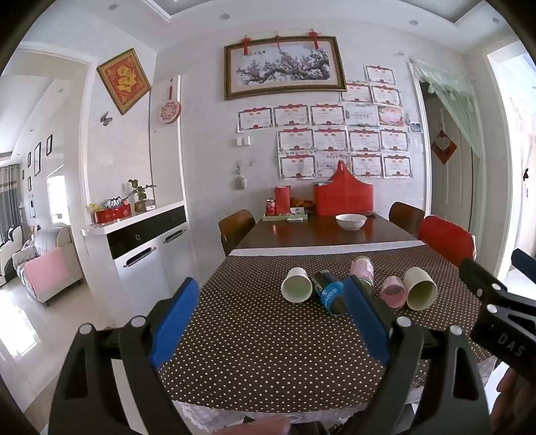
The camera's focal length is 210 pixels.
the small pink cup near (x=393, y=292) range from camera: 0.355 m.
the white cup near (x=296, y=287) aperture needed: 0.069 m.
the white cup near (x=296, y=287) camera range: 0.450 m.
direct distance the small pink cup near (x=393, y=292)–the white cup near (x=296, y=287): 0.217 m.
